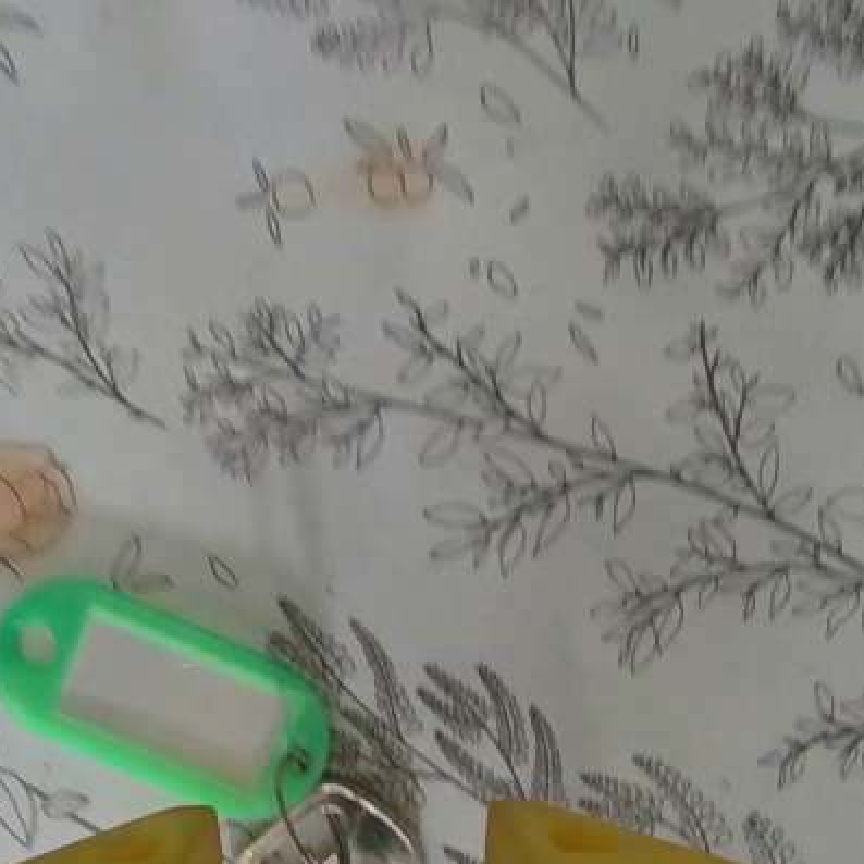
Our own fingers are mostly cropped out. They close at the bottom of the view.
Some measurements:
Query: The green-tagged key at pixel <168, 697>, left or right of the fingertips, and how much? Answer in cm.
Result: Just about 2.6 cm left.
Query: How deep is the green-tagged key at pixel <168, 697> relative to the fingertips, in the gripper's pointing direction? Answer in cm.
Result: Roughly 2.7 cm.
